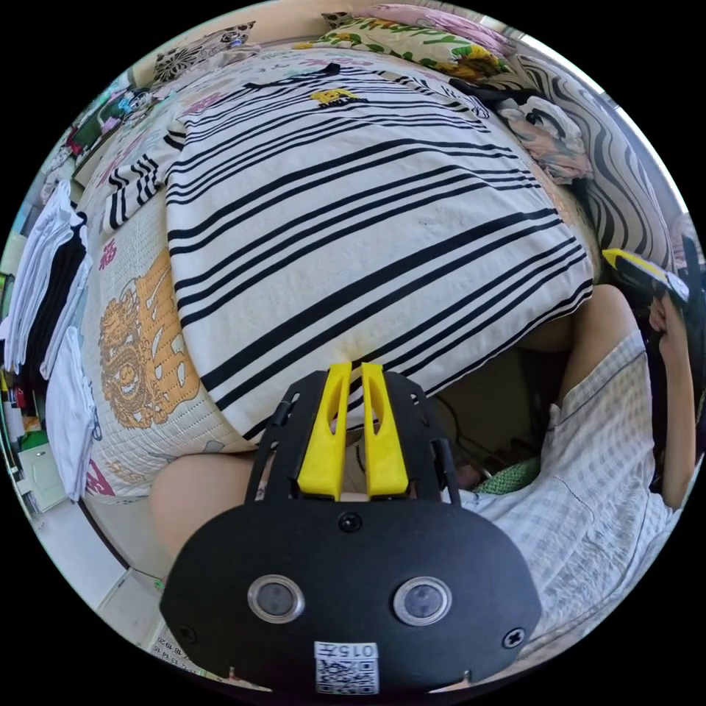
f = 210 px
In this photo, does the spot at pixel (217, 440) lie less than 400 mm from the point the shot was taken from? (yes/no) yes
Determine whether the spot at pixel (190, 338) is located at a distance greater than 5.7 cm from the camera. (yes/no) yes
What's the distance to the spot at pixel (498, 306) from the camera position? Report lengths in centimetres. Somewhere near 16 cm.
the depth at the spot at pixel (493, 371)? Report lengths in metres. The depth is 0.73 m.
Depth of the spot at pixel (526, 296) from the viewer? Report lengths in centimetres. Maybe 17 cm.
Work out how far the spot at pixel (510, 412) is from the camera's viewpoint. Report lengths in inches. It's 29 in away.
